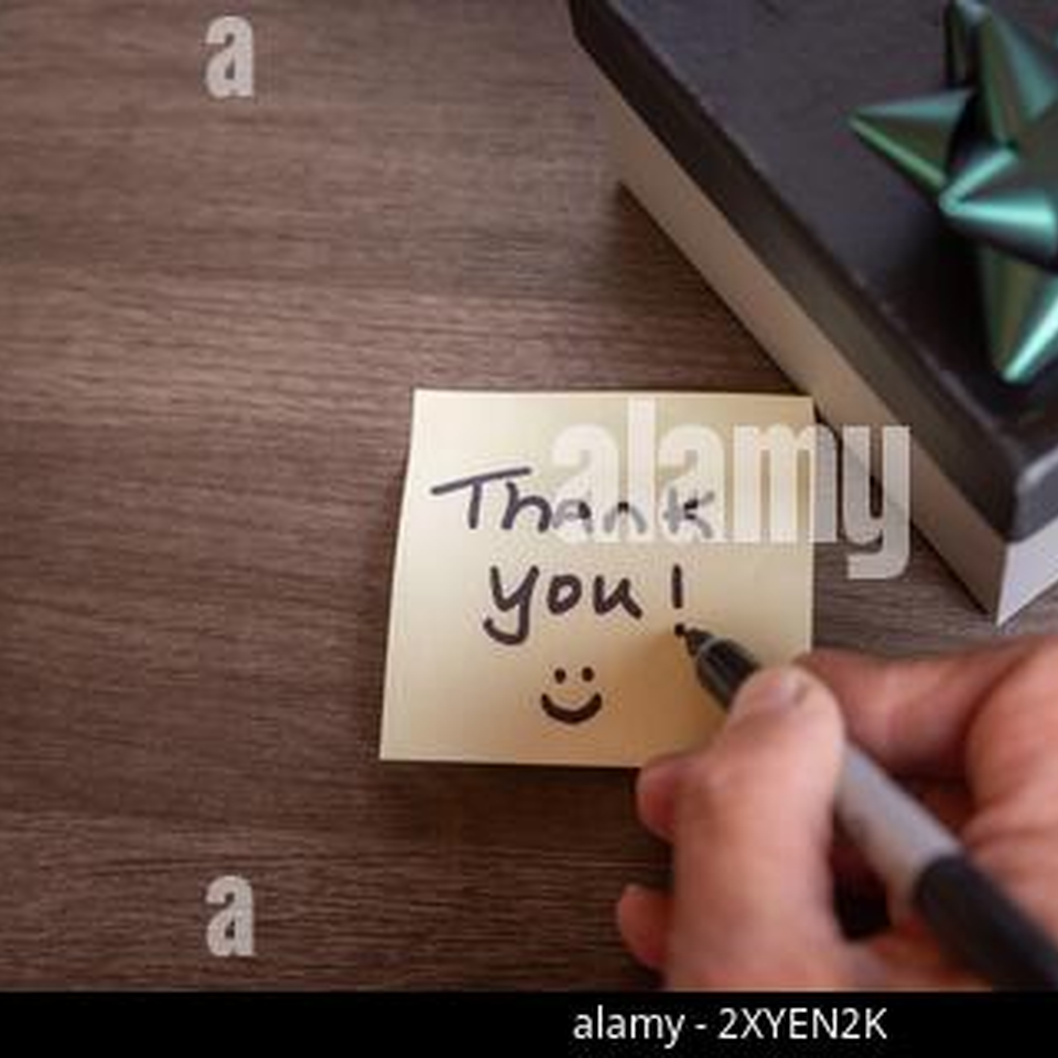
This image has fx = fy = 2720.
Estimate the camera's range to the white box base. Use cm.
=> Around 50.8 centimetres.
Check if pixel x=14, y=742 is closer to camera than the black marker pen. True or false?
=> False.
Under 120 centimetres from the camera, the yellow sticky note? True or false?
=> True.
I'd like to know the distance between the yellow sticky note near x=590, y=570 and the white box base near x=930, y=487. Use cm.
=> Around 6.8 centimetres.
Say the depth of pixel x=34, y=891. Use cm.
=> Around 50.8 centimetres.
